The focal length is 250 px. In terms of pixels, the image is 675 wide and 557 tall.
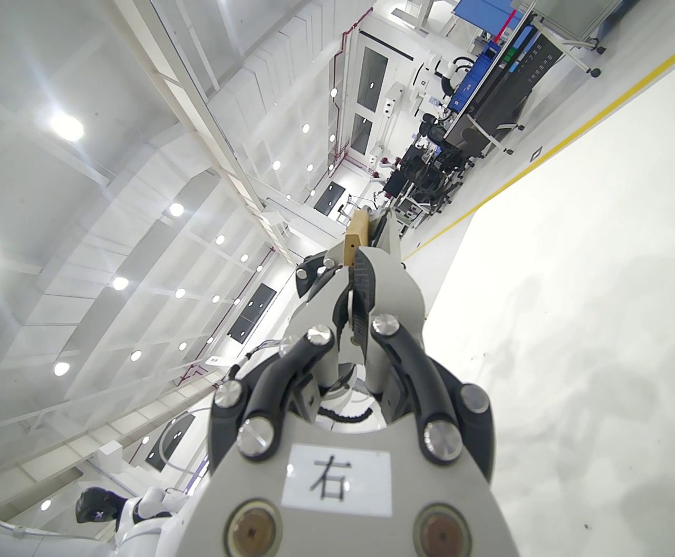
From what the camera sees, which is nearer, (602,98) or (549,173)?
(549,173)

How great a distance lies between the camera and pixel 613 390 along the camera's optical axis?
16.3cm

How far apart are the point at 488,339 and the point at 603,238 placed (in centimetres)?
16.4

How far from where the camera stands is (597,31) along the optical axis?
200.8 cm

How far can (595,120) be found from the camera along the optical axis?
154.8 cm

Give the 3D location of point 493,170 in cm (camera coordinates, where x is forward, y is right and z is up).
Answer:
(305.3, 181.4, 113.1)

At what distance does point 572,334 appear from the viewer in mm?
217

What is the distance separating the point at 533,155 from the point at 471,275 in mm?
2487

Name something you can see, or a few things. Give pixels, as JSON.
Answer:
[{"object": "thin metal key", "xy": [350, 307]}, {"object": "padlock", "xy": [359, 231]}]

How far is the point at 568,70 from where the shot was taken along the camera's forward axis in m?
2.347

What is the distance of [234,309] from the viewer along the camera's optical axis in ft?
21.045

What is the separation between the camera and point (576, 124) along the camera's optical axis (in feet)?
5.765

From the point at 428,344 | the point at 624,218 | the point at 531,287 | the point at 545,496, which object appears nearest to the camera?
the point at 545,496

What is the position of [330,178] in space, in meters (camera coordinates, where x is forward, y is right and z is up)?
(6.979, -0.373, 2.370)

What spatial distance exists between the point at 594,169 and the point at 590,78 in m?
2.642

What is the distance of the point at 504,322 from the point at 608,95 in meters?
2.289

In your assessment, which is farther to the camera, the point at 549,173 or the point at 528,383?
the point at 549,173

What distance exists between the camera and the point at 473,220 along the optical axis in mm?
575
